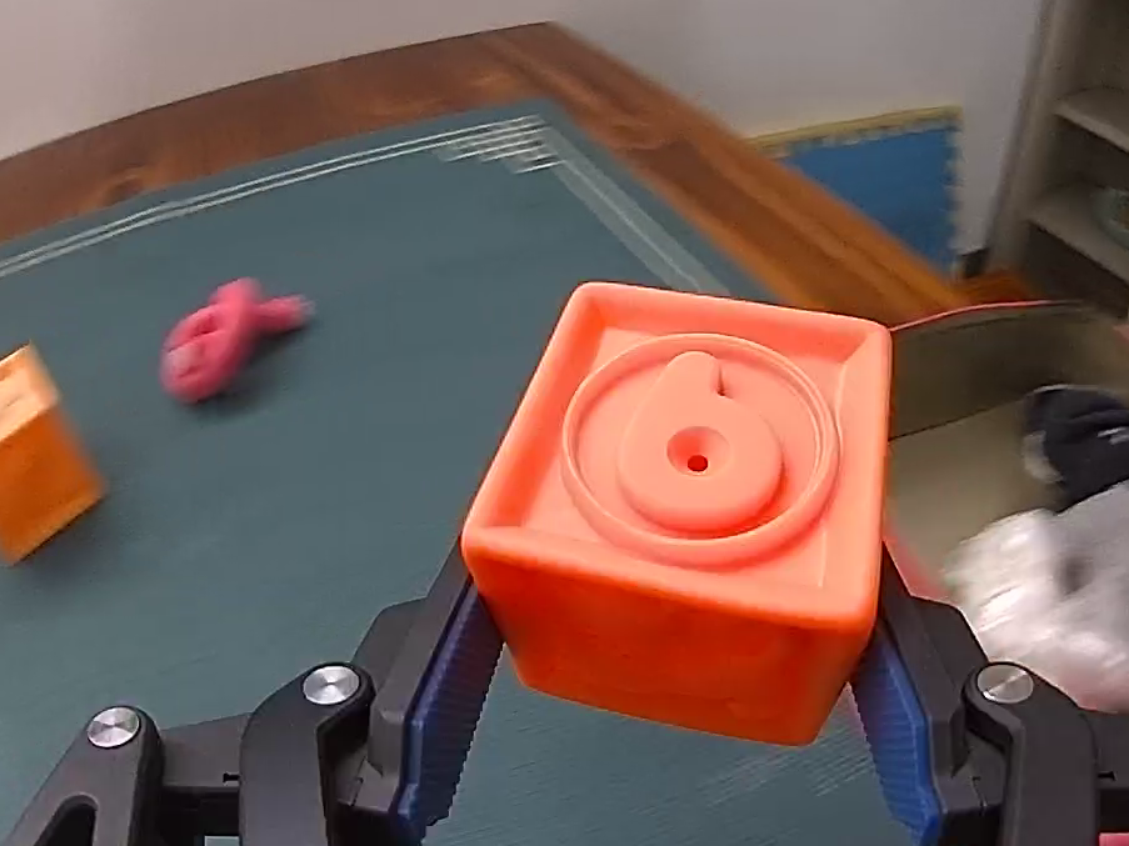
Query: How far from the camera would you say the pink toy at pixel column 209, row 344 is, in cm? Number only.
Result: 30
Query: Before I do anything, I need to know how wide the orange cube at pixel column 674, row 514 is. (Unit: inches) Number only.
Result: 2
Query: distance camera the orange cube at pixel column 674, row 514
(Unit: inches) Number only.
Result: 4
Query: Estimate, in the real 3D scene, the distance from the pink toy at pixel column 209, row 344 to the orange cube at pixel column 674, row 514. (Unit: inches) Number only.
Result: 12
